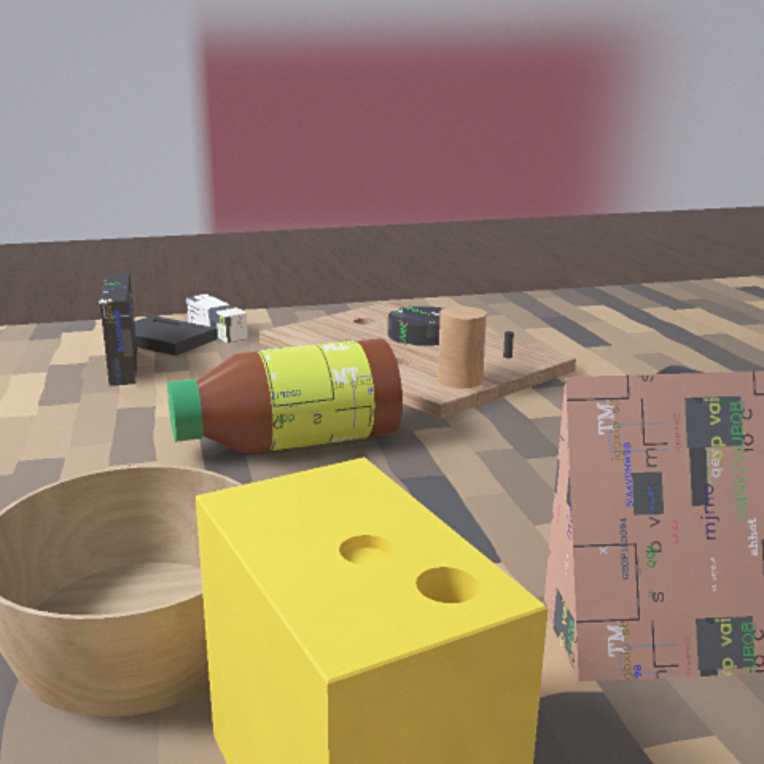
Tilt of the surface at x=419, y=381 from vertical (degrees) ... 90°
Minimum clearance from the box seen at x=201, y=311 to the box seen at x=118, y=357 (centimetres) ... 5.8 centimetres
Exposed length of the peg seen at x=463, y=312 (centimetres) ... 4.2 centimetres
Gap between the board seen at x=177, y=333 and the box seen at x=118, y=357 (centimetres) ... 0.5 centimetres
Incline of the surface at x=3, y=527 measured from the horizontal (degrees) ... 87°
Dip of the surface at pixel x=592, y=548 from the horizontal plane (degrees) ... 67°
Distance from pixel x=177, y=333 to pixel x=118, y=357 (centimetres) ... 8.3 centimetres
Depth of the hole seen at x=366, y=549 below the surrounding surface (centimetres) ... 0.4 centimetres
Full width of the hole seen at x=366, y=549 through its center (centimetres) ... 1.3 centimetres
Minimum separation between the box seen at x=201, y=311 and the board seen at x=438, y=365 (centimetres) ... 1.3 centimetres
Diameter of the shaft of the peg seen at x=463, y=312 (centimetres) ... 2.6 centimetres
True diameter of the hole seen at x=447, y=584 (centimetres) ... 1.3 centimetres
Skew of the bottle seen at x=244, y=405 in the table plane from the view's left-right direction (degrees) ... 20°
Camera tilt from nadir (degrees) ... 69°
